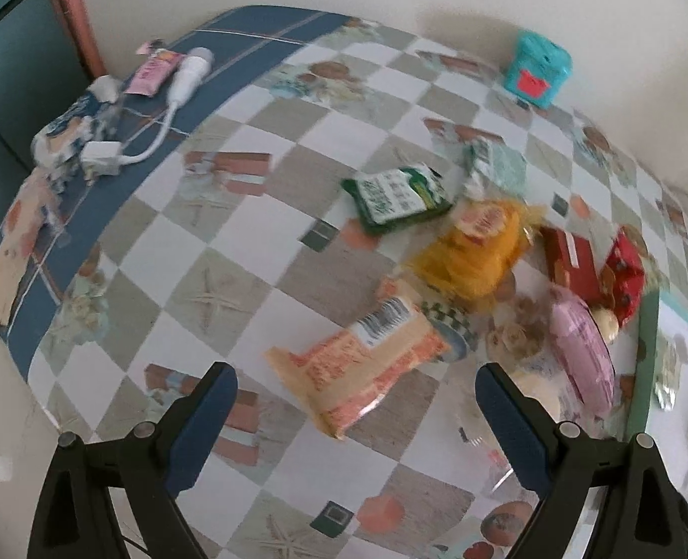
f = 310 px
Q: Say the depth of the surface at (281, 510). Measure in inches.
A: Around 6.2 inches.
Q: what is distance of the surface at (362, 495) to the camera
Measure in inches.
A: Around 6.5 inches.
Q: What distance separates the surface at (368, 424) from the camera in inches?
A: Around 7.2 inches.
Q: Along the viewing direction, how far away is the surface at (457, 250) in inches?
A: Around 7.1 inches.
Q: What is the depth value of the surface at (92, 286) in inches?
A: Around 8.2 inches.
